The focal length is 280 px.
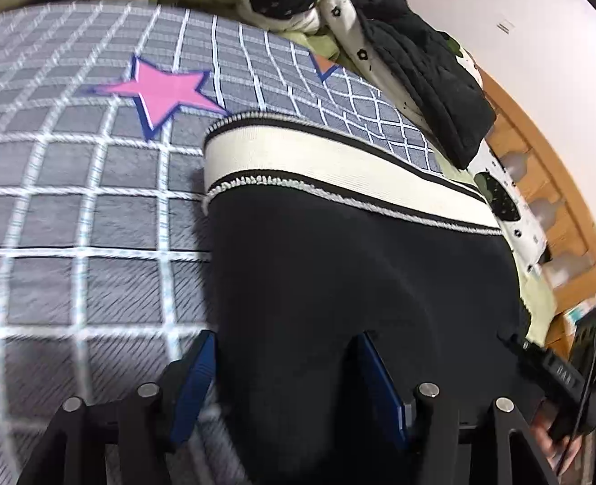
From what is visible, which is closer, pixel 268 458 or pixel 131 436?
pixel 131 436

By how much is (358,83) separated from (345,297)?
39.4 cm

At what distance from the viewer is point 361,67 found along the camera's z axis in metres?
0.522

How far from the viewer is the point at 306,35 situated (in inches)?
18.71

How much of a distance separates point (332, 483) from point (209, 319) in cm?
8.4

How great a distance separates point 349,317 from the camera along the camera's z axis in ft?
0.362

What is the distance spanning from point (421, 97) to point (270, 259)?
0.649 meters

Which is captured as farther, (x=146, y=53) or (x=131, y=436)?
(x=146, y=53)

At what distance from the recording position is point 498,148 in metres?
1.000

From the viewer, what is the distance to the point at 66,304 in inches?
3.02

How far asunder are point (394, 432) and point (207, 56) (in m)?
0.321

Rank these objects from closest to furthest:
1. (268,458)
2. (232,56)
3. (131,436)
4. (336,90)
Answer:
(131,436)
(268,458)
(232,56)
(336,90)

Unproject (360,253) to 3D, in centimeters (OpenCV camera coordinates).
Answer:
(2.9, 0.5, 12.8)

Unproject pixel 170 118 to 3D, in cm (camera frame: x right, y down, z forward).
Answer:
(-8.2, -8.3, 15.5)

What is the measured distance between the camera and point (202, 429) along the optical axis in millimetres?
84

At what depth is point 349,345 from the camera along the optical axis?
105 millimetres

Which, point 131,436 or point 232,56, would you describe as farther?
point 232,56

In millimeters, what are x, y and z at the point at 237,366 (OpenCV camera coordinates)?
(-22, 44, 91)

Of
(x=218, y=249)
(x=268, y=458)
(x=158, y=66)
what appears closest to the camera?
(x=268, y=458)

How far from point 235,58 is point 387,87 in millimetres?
430

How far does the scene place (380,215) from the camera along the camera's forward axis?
0.153m

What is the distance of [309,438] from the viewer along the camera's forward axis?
81 mm

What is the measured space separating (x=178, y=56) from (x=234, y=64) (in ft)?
0.197
